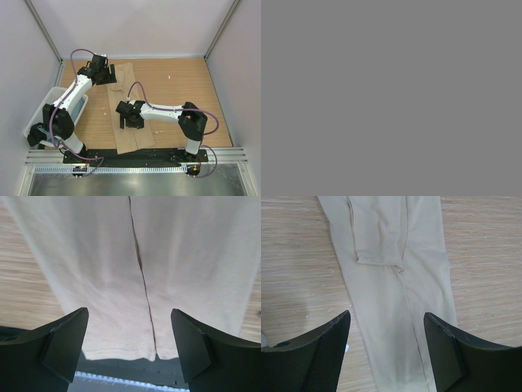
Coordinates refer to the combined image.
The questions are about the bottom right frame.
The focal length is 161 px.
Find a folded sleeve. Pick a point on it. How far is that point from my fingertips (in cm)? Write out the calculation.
Where the fingertips would meet: pixel (388, 314), depth: about 14.9 cm
Folded sleeve: pixel (379, 232), depth: about 29.2 cm
Ahead = object depth - fingertip depth = 29.2 - 14.9 = 14.3 cm
Right of the fingertips: about -1.9 cm
Down from the fingertips: about -13.1 cm
Total distance = sqrt(ahead^2 + right^2 + down^2) = sqrt(14.3^2 + (-1.9)^2 + (-13.1)^2) = 19.5 cm
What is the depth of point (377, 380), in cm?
36.0
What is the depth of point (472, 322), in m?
0.40
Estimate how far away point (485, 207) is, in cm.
34.0
